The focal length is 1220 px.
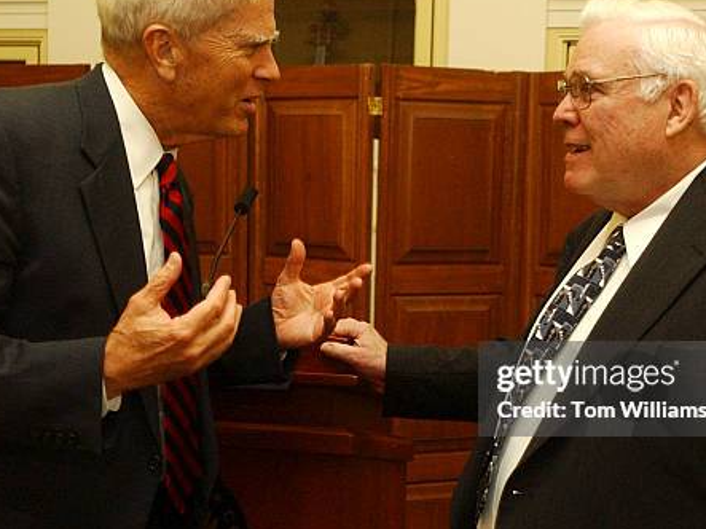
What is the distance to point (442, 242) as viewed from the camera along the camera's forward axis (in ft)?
13.7

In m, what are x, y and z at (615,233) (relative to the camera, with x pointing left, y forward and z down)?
(-0.43, 2.00, -0.05)

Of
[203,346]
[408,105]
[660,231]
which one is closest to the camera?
[203,346]

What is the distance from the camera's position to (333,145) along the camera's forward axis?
4105 millimetres

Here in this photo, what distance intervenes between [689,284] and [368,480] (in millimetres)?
688

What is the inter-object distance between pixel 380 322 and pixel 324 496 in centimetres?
194

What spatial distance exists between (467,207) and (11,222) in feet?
8.90

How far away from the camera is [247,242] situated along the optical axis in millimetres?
4248

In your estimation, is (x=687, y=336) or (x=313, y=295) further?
(x=313, y=295)

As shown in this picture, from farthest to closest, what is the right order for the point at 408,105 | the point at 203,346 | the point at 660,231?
the point at 408,105
the point at 660,231
the point at 203,346

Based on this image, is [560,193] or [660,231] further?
[560,193]

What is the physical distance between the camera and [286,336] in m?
2.07

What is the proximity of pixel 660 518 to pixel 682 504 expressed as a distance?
0.04 metres

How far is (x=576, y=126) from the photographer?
2.01 meters

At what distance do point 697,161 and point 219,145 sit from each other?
2523 millimetres

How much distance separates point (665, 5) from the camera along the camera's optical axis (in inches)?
76.8

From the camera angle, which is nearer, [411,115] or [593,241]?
[593,241]

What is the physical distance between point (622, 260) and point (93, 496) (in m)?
0.89

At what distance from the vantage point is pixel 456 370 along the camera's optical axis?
7.11 ft

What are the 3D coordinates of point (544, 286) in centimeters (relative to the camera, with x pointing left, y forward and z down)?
(-67, 425, 8)

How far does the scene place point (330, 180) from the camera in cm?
412

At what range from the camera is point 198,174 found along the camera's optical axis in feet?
14.1

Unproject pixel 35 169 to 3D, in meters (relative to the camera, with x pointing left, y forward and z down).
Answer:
(0.43, 1.65, -0.13)
